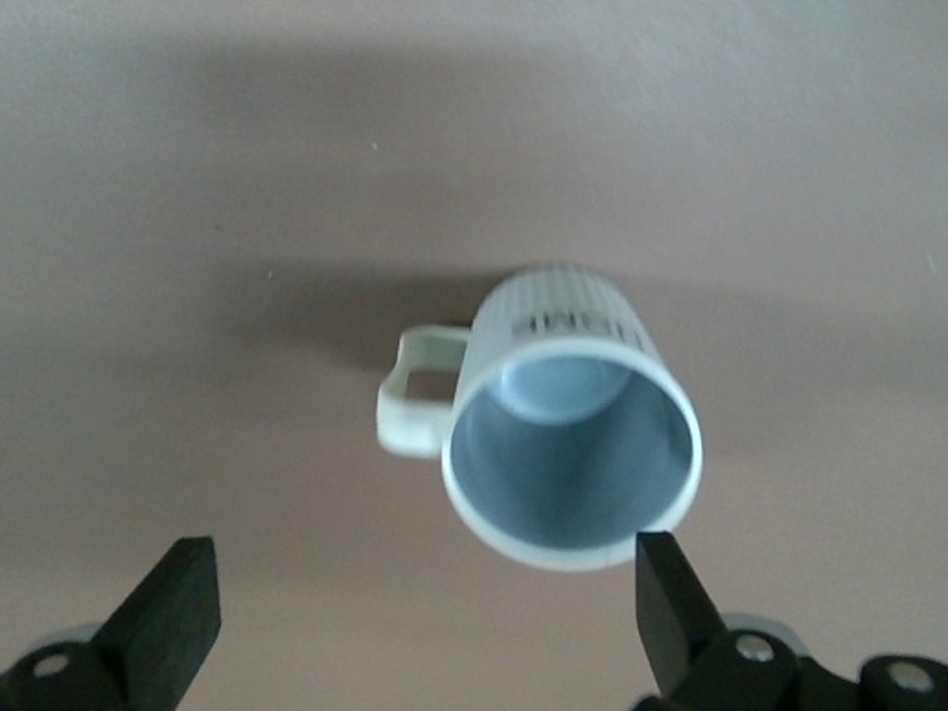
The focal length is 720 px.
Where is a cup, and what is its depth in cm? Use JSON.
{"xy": [567, 433], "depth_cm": 31.6}
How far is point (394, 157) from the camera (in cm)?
29.5
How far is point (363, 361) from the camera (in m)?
0.325
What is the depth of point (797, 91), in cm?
27.8
